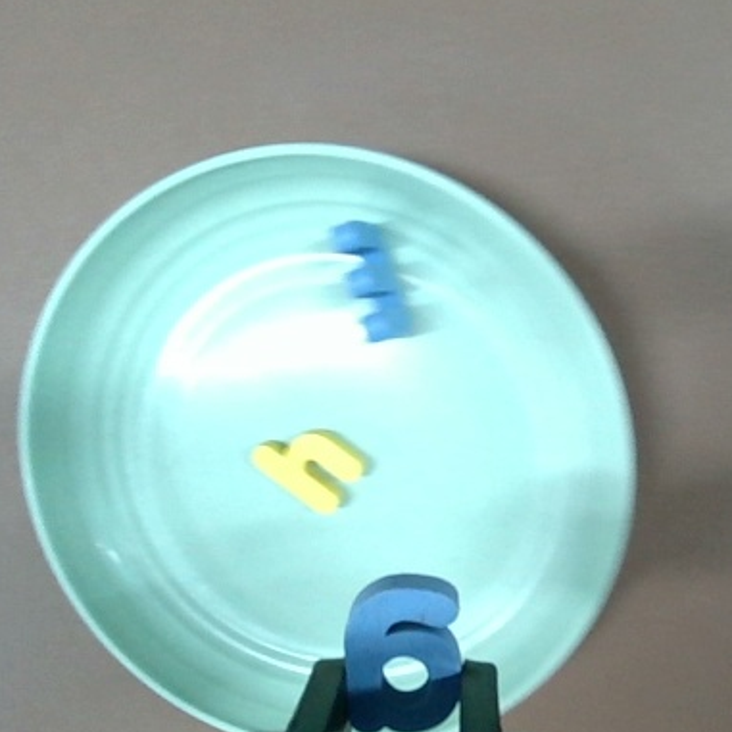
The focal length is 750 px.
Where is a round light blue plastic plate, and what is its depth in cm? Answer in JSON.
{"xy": [198, 337], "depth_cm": 25.2}
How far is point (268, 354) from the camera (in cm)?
25.1
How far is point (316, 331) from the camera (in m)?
0.25
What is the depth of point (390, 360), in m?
0.25
